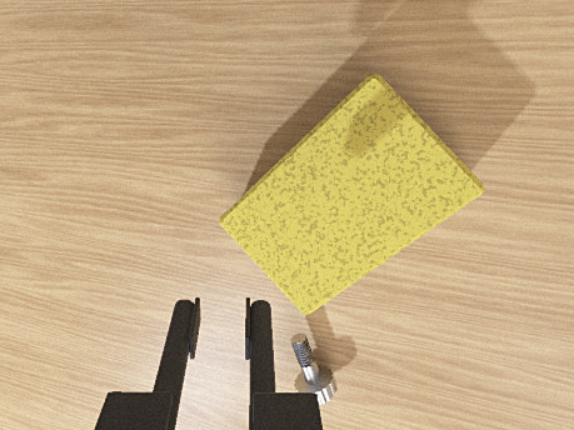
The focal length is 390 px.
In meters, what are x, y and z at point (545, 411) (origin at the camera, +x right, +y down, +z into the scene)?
(0.133, 0.101, 0.222)

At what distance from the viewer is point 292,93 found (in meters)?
0.20

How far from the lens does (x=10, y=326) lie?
305mm

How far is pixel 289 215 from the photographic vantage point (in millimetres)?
183

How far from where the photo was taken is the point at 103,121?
226 mm

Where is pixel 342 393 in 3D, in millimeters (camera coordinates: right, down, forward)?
(32, 108, 248)

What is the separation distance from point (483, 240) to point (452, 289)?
0.100 ft

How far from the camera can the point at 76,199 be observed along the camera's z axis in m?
0.25

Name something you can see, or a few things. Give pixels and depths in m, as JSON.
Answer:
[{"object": "sponge", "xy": [349, 196], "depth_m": 0.174}, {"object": "bolt", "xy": [313, 375], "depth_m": 0.229}]

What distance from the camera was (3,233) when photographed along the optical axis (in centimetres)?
27.4

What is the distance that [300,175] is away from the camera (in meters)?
0.17

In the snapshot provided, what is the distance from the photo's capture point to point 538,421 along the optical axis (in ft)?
0.74
